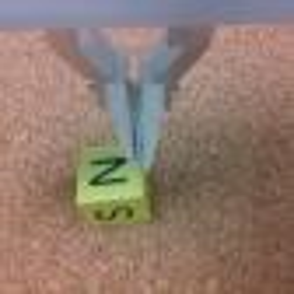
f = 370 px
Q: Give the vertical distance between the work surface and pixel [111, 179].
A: About 35 mm.
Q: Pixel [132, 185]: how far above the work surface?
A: About 35 mm.
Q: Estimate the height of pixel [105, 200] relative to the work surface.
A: About 33 mm.
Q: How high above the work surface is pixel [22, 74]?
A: About 0 mm.
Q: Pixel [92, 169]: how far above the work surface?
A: About 35 mm.
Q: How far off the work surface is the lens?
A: About 201 mm.
